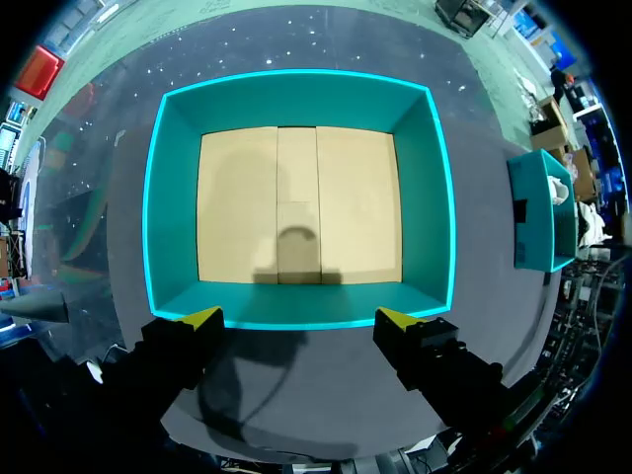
[request] The spot at pixel (197,88) is how far from the camera?
[reply] 19.3 centimetres
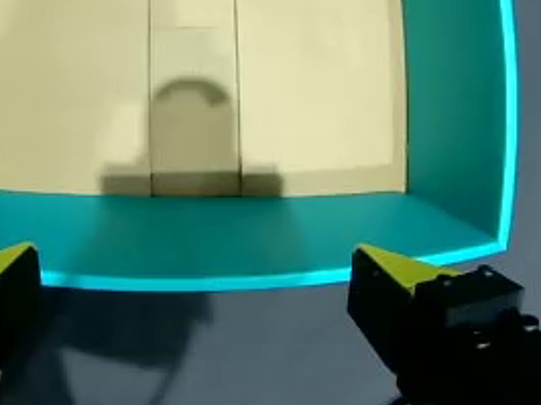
[request] The spot at pixel (186,129) is how far from the camera?
[reply] 32.4 centimetres
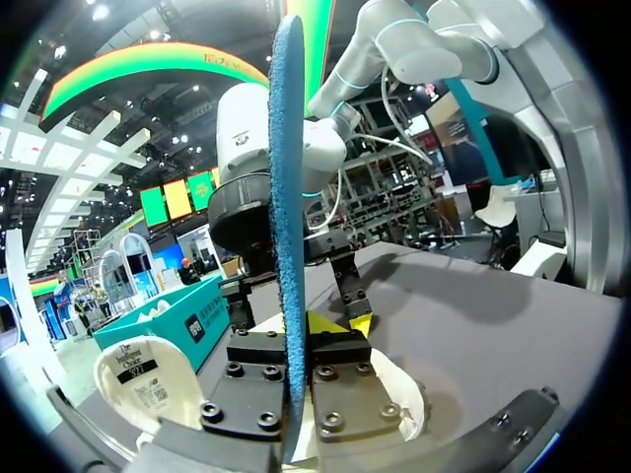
[request] The spot at pixel (474,206) is how far from the camera?
[reply] 285.7 centimetres
